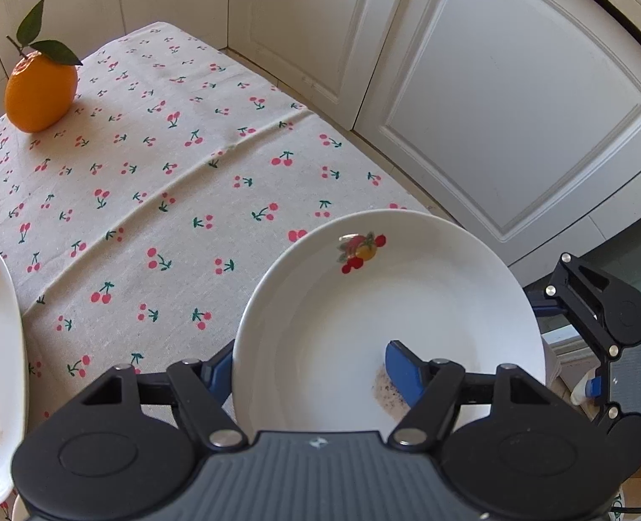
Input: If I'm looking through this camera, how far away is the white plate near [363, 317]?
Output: About 17 centimeters
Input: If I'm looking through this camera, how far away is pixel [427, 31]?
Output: About 50 centimeters
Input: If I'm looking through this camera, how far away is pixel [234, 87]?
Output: About 25 centimeters
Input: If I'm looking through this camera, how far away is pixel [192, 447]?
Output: About 5 centimeters
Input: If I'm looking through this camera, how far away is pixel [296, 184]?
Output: About 21 centimeters
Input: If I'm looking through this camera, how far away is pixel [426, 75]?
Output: About 58 centimeters
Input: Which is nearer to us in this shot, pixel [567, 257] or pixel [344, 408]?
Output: Pixel [344, 408]
